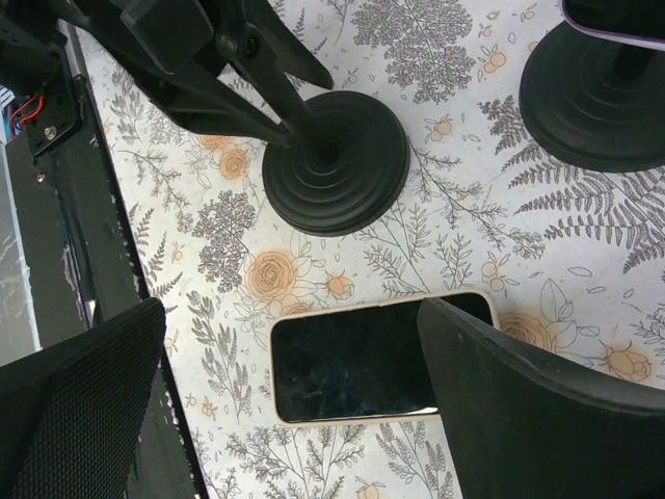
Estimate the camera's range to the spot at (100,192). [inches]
16.5
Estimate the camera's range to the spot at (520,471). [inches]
3.5
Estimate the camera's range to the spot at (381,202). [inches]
12.5
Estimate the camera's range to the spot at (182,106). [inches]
10.5
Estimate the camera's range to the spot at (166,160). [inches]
15.8
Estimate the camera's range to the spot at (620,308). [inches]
10.4
